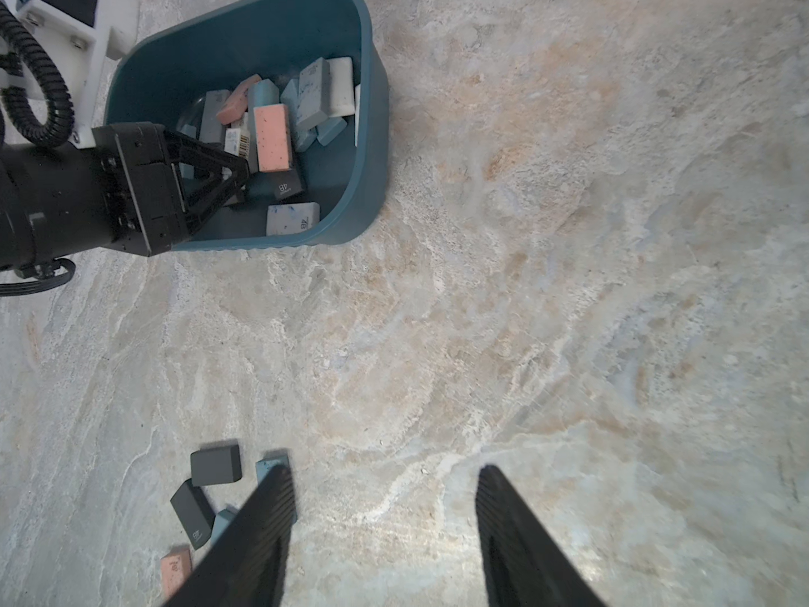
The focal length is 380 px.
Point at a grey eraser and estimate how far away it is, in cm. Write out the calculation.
Pixel: (313, 107)
Edges: (311, 127), (316, 59)
Size in pixels = √((316 - 311)² + (127 - 59)²) = 68 px
Physical size ≈ 4.7 cm
Depth = focal length × physical size / size in pixels = 380 × 4.7 / 68 = 26.3 cm
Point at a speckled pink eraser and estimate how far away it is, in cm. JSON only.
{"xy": [272, 116], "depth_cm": 27.9}
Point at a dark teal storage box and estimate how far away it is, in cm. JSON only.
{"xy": [306, 21], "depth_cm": 26.9}
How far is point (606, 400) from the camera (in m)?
0.211
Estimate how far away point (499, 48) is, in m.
0.256
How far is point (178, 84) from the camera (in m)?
0.336
